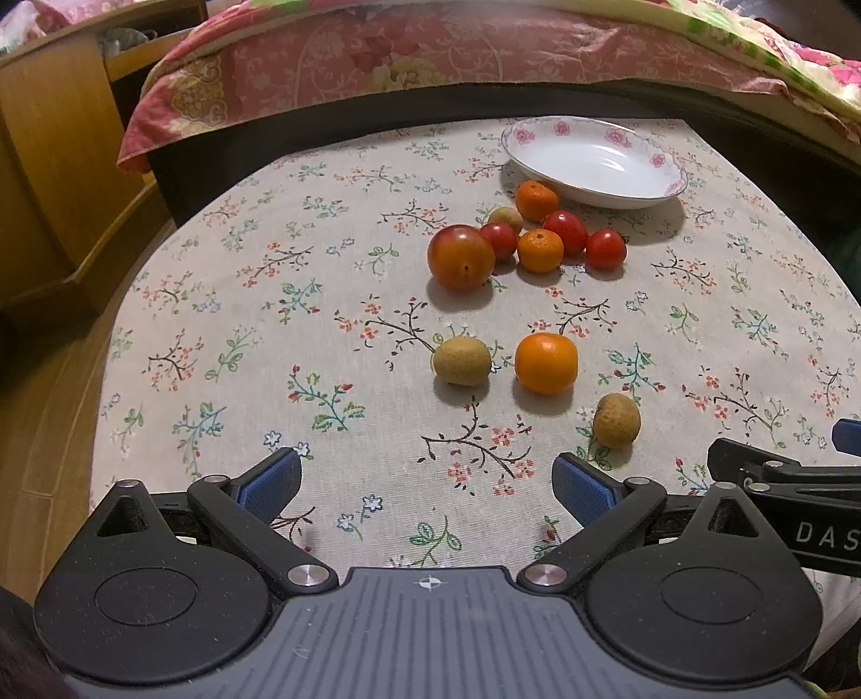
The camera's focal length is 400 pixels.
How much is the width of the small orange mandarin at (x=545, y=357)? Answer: approx. 33 mm
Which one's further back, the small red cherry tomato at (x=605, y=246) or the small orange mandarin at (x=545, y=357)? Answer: the small red cherry tomato
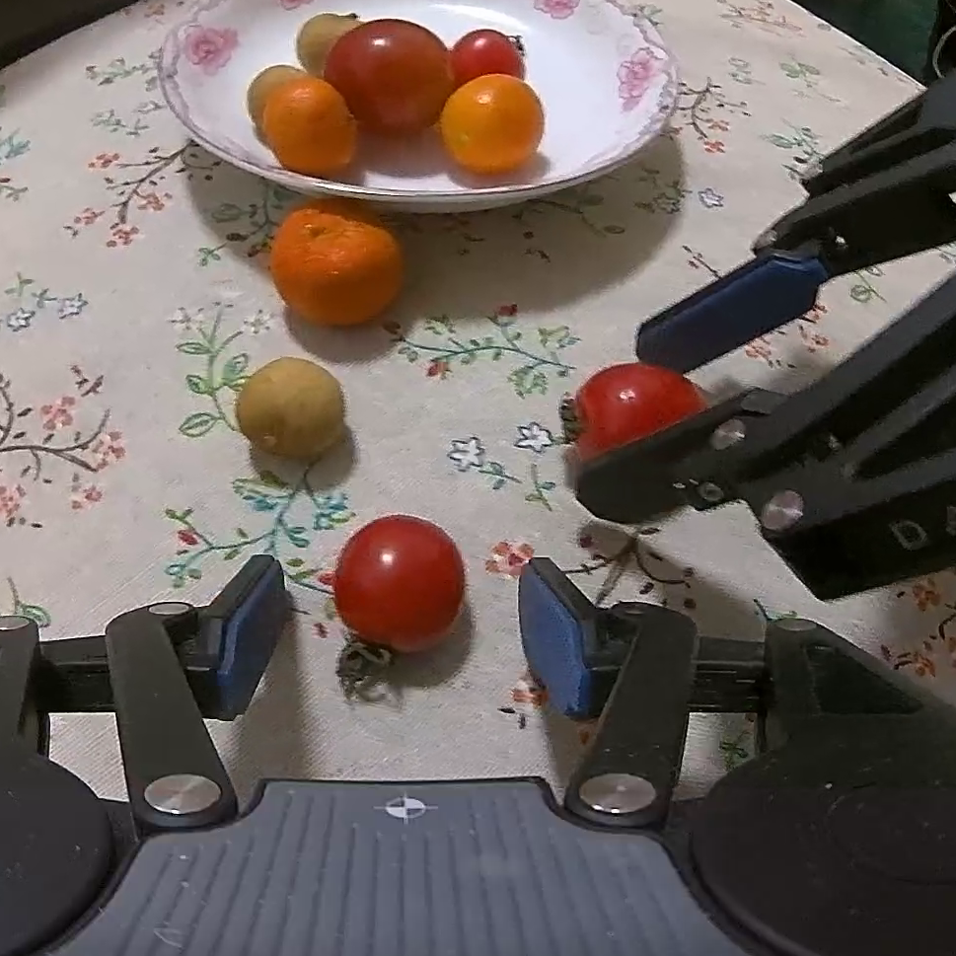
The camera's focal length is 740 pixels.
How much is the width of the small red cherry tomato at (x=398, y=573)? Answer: approx. 27 mm
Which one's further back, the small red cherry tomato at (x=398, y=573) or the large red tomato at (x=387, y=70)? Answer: the large red tomato
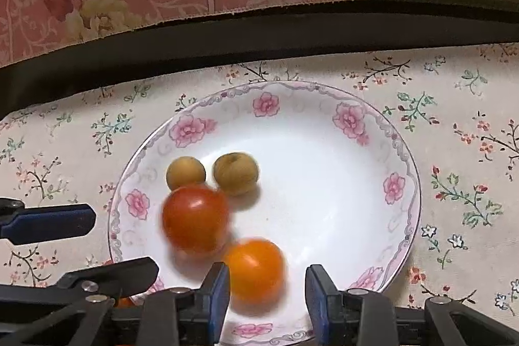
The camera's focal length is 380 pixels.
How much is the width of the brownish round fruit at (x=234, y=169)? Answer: approx. 28 mm
